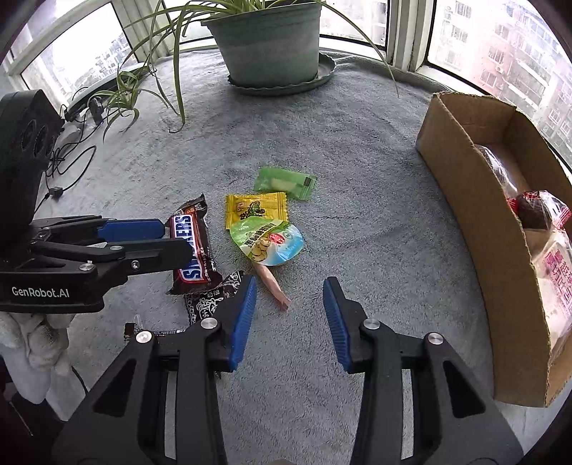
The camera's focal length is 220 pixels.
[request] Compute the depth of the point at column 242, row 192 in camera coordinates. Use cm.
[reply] 17.7
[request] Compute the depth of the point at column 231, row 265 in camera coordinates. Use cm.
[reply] 15.0
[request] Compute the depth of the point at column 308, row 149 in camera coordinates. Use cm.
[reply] 18.9
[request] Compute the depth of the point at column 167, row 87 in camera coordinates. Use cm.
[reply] 32.1
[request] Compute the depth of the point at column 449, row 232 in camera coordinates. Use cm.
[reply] 13.8
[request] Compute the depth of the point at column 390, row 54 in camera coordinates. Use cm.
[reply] 23.2
